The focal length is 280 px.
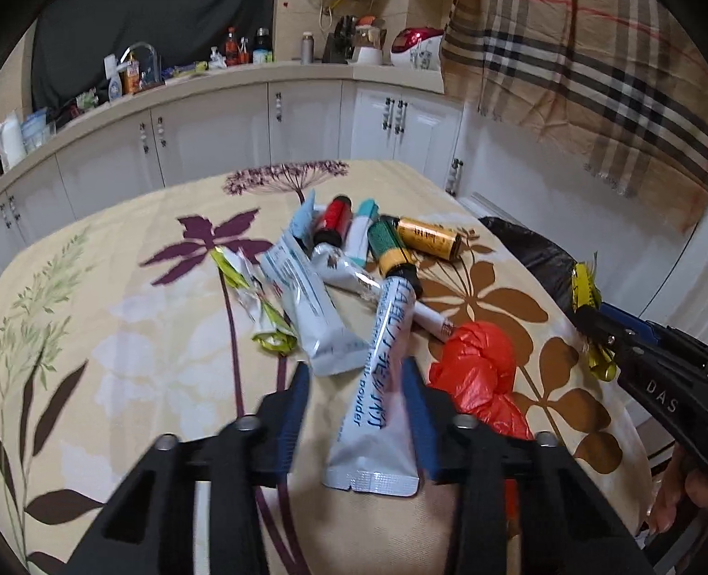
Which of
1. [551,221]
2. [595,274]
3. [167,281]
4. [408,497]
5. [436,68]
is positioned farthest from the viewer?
[436,68]

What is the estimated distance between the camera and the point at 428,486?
4.15 inches

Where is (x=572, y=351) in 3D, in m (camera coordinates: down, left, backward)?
(0.046, -0.166, -0.164)

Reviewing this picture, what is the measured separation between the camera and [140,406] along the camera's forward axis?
0.118 meters

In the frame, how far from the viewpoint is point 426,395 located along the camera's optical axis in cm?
9.1

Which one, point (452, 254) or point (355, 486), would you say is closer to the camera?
point (355, 486)

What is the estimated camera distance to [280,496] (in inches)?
3.89

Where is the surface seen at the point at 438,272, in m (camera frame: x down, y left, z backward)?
(-0.012, -0.067, -0.217)

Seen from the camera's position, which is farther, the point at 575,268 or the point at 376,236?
the point at 376,236

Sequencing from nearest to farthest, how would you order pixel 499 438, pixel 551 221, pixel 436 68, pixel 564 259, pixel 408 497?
1. pixel 499 438
2. pixel 408 497
3. pixel 564 259
4. pixel 551 221
5. pixel 436 68

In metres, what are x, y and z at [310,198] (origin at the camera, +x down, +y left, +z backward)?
(-0.080, 0.038, -0.241)

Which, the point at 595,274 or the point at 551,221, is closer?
the point at 595,274

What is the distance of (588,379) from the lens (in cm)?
14.5

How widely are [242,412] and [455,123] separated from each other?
760 mm

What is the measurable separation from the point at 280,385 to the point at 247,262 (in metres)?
0.090

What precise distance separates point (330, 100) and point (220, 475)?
1.194m

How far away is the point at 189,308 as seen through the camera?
174 millimetres

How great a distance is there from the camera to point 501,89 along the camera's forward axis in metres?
0.405

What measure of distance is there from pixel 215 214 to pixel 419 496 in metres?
0.300

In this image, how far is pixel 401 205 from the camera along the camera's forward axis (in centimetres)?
29.2

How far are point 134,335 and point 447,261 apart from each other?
0.249 meters

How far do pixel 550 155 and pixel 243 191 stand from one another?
556mm

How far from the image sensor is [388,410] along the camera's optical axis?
4.42 inches
